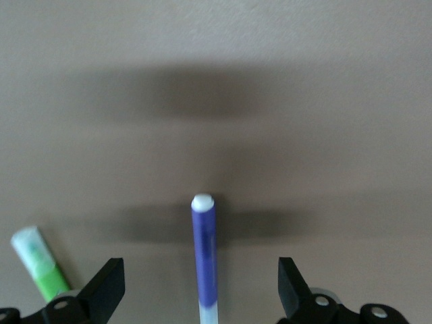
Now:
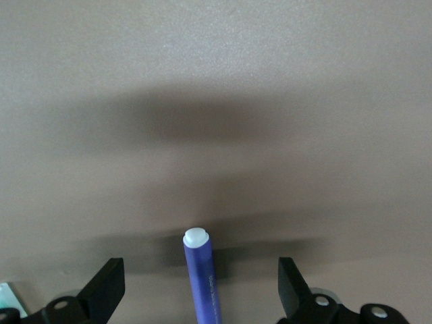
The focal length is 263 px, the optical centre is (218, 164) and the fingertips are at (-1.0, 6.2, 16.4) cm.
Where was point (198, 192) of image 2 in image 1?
[207, 162]
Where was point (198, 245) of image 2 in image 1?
[204, 210]
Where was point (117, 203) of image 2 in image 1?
[135, 169]
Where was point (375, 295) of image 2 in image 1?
[360, 271]
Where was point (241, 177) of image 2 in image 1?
[246, 151]
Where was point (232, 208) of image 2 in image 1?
[236, 178]
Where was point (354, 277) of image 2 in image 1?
[338, 251]
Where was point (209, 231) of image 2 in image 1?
[215, 197]
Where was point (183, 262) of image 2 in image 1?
[189, 224]
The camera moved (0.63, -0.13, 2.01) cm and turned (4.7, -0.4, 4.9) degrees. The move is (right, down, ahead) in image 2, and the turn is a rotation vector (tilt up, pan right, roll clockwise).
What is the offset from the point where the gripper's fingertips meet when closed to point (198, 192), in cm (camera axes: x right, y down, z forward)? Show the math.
In image 1: (207, 162)
Lens distortion: small
Without the rotation = (207, 162) rotated by (-4.7, 0.4, -4.9) degrees = (210, 184)
Disparity in x = 210 - 198 = 12 px
Pixels from centre = 210 - 218 = -8 px
Depth = (focal length * move right - pixels from centre * move ahead) / disparity = (263 * 0.63 - (-8) * 2.01) / 12 = (165.69 - (-16.08)) / 12 = 181.77 / 12 = 15.1 cm
Right of the camera = (x - centre x) * depth / focal length = (198 - 218) * 15.1 / 263 = -1.1 cm
Down from the camera = (y - centre y) * depth / focal length = (192 - 164) * 15.1 / 263 = 1.6 cm
From the fingertips = (right, down, depth) - fingertips = (-1.1, 1.6, 15.1) - (-1.0, 6.2, 16.4) = (-0.1, -4.6, -1.3) cm
Between the fingers? no
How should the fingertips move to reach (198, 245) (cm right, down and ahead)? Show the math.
In image 1: (204, 210)
Lens distortion: small
Without the rotation = (204, 210) rotated by (-4.7, 0.4, -4.9) degrees = (211, 234)
Disparity in x = 211 - 198 = 13 px
Pixels from centre = 211 - 218 = -7 px
Depth = (focal length * move right - pixels from centre * move ahead) / disparity = (263 * 0.63 - (-7) * 2.01) / 13 = (165.69 - (-14.07)) / 13 = 179.76 / 13 = 13.8 cm
Right of the camera = (x - centre x) * depth / focal length = (198 - 218) * 13.8 / 263 = -1.0 cm
Down from the camera = (y - centre y) * depth / focal length = (245 - 164) * 13.8 / 263 = 4.3 cm
From the fingertips = (right, down, depth) - fingertips = (-1.0, 4.3, 13.8) - (-1.0, 6.2, 16.4) = (0.0, -1.9, -2.6) cm
Between the fingers? no
